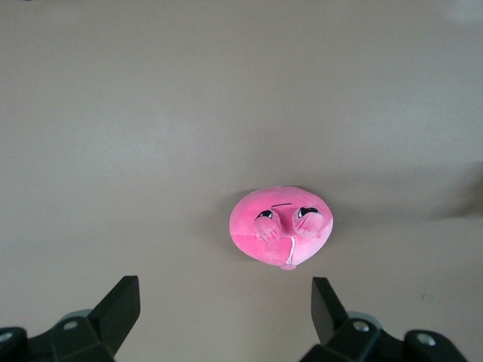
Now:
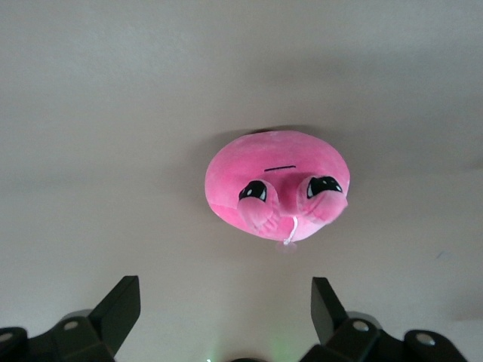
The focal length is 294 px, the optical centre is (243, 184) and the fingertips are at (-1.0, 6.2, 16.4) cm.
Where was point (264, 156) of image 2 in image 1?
[271, 198]
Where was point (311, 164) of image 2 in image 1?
[302, 203]
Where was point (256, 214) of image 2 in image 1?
[265, 225]
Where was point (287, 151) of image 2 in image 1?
[286, 195]
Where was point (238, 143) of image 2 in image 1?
[254, 193]
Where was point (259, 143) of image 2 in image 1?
[268, 191]
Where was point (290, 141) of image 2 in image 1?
[289, 190]
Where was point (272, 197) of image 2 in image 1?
[276, 218]
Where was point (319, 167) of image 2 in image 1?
[308, 204]
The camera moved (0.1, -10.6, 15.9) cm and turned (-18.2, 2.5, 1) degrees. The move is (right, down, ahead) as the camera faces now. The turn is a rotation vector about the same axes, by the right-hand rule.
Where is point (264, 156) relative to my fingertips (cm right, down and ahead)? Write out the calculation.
Match in image 1: (271, 198)
Lens distortion: small
Without the rotation = (271, 198) rotated by (18.2, -2.5, -1) degrees = (258, 102)
Shift in y = 102 − 156 = -54 px
Pixels from centre = 102 − 184 = -82 px
Depth = (focal length × move down − pixels from centre × move ahead) / shift = (294 × (-10.6) − (-82) × 15.9) / (-54) = (-3116.4 − (-1303.8)) / (-54) = -1812.6 / (-54) = 33.6 cm
Right of the camera = (x − centre x) × depth / focal length = (264 − 243) × 33.6 / 294 = 2.4 cm
Down from the camera = (y − centre y) × depth / focal length = (156 − 184) × 33.6 / 294 = -3.2 cm
From the fingertips = (right, down, depth) − fingertips = (2.4, -3.2, 33.6) − (-1.0, 6.2, 16.4) = (3.4, -9.4, 17.2) cm
Between the fingers? no
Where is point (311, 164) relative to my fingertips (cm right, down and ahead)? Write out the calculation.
Match in image 1: (302, 203)
Lens distortion: small
Without the rotation = (302, 203) rotated by (18.2, -2.5, -1) degrees = (290, 107)
Shift in y = 107 − 164 = -57 px
Pixels from centre = 107 − 184 = -77 px
Depth = (focal length × move down − pixels from centre × move ahead) / shift = (294 × (-10.6) − (-77) × 15.9) / (-57) = (-3116.4 − (-1224.3)) / (-57) = -1892.1 / (-57) = 33.2 cm
Right of the camera = (x − centre x) × depth / focal length = (311 − 243) × 33.2 / 294 = 7.7 cm
Down from the camera = (y − centre y) × depth / focal length = (164 − 184) × 33.2 / 294 = -2.3 cm
From the fingertips = (right, down, depth) − fingertips = (7.7, -2.3, 33.2) − (-1.0, 6.2, 16.4) = (8.7, -8.5, 16.8) cm
Between the fingers? no
